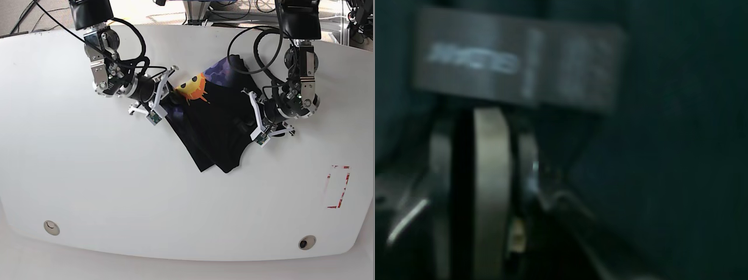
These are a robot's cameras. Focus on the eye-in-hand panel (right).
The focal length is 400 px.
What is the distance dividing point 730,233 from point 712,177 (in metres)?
0.018

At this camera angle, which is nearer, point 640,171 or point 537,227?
point 537,227

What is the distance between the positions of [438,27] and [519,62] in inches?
0.98

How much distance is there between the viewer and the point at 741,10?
0.432ft

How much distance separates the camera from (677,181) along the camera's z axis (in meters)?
0.130

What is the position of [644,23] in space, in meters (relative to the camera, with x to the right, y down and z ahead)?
(0.023, -0.034, 0.128)

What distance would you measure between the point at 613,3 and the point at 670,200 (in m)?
0.061

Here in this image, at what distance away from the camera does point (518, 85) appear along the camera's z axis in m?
0.113

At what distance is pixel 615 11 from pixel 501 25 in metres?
0.035

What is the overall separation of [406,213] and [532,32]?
0.209 ft

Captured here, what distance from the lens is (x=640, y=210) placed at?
0.422ft

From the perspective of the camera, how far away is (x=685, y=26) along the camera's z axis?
12.9 cm

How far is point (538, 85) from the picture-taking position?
0.114 m

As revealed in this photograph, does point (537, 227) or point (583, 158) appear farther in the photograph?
point (583, 158)

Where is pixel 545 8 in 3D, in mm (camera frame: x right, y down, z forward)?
(-6, -39, 124)

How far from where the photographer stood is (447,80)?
0.363ft

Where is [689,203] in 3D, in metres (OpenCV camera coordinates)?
(0.038, 0.020, 0.131)

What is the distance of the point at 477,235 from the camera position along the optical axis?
0.297 ft

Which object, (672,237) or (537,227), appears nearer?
(537,227)

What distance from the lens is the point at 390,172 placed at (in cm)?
8.5
